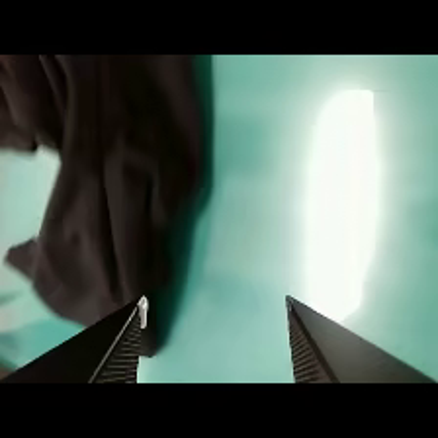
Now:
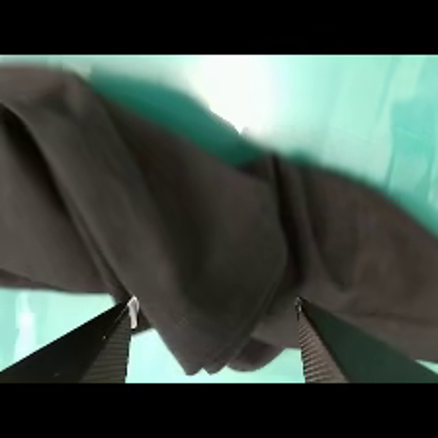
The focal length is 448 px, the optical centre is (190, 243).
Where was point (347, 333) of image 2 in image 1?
on the gripper
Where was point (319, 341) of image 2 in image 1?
on the gripper
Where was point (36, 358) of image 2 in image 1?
on the gripper
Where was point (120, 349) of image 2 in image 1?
on the gripper
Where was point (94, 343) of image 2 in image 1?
on the gripper
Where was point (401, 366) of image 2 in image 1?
on the gripper
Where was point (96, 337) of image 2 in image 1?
on the gripper
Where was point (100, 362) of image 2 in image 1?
on the gripper
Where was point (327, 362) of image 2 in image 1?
on the gripper
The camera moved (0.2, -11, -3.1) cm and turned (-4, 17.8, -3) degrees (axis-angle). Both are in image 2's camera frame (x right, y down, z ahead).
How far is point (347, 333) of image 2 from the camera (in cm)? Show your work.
Same point in image 1: it moves with the camera, so can't triangulate
Depth ≈ 13.8 cm
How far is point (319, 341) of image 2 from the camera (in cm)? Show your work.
Same point in image 1: it moves with the camera, so can't triangulate
Depth ≈ 14.8 cm
